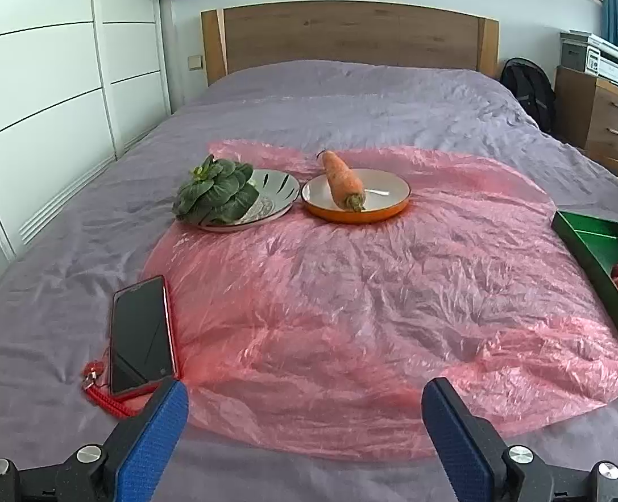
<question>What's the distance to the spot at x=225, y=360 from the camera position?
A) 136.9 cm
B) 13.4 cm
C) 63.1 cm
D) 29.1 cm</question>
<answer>D</answer>
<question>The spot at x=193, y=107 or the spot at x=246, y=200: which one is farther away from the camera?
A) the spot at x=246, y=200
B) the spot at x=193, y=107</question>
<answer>B</answer>
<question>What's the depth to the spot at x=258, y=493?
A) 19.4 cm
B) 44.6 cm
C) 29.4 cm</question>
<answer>A</answer>
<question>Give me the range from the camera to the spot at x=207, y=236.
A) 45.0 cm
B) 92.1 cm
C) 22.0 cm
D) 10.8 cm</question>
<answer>A</answer>
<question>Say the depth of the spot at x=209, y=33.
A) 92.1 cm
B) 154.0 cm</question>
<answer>B</answer>
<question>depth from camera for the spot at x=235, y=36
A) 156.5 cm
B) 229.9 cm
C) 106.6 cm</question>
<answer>A</answer>
